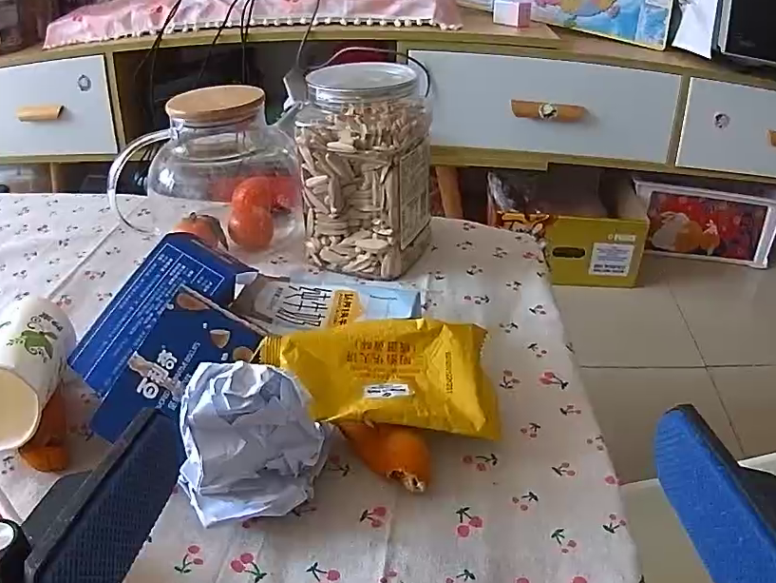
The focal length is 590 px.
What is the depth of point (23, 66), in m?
0.919
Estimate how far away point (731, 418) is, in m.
0.722
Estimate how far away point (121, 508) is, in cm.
8.1
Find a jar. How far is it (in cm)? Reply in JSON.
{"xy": [365, 122], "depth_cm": 39.8}
